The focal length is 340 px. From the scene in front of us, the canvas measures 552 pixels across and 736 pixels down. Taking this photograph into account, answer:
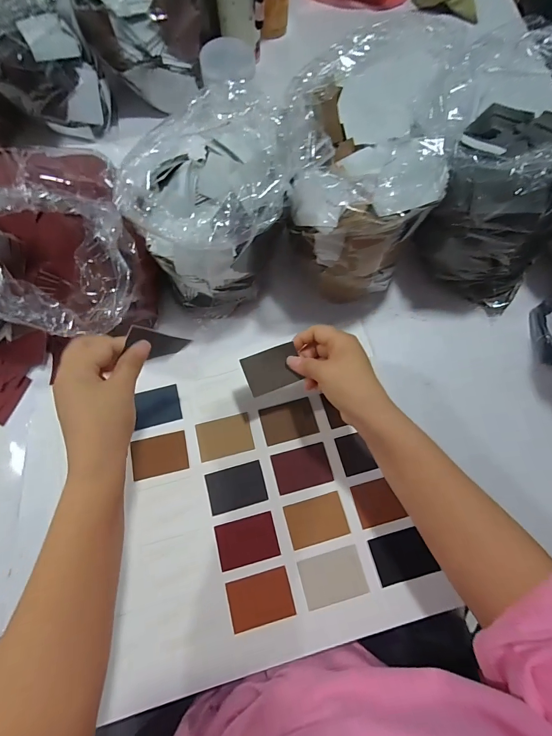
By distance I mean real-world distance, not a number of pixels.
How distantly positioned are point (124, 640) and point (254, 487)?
19.8 cm

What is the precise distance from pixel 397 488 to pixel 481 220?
30.5 cm

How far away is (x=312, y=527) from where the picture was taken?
40.0 cm

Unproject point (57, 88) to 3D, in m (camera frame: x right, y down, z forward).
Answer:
(-0.339, -0.433, 0.534)

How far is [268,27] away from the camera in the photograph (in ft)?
2.220

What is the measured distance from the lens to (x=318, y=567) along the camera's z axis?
38.5 cm

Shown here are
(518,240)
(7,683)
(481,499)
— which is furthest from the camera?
(518,240)

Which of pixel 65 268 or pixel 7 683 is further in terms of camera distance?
pixel 65 268

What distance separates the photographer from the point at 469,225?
1.297ft

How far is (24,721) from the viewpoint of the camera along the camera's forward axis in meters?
0.215

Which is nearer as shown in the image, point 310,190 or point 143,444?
point 310,190

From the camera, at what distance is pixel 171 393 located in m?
0.450

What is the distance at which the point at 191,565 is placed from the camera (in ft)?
1.251

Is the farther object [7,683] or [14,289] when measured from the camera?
[14,289]

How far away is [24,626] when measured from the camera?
239 mm

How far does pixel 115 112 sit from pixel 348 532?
0.776 meters

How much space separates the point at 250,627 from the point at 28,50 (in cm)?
80.5

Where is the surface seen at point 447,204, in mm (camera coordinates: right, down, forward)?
(201, -191, 403)

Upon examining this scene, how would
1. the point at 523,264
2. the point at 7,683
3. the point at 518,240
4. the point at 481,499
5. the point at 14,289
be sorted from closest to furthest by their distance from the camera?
the point at 7,683 → the point at 481,499 → the point at 14,289 → the point at 518,240 → the point at 523,264

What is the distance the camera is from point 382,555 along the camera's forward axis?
38.4 cm

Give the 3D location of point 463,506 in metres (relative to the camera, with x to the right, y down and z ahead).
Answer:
(0.165, 0.122, 0.303)

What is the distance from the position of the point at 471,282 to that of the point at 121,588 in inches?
22.73

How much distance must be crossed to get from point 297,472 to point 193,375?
0.183 m
